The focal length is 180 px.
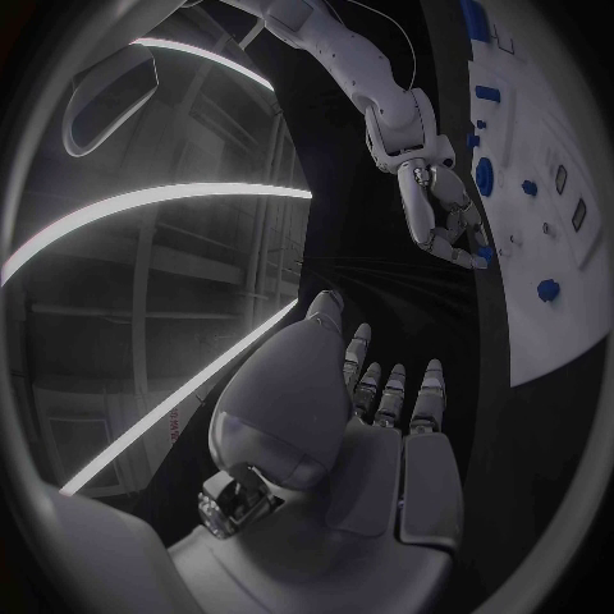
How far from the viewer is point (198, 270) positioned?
1771 mm

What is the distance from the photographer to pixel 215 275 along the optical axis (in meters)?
1.923

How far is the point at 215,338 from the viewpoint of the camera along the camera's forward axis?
7.340 feet

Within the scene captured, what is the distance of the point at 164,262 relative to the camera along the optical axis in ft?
4.809
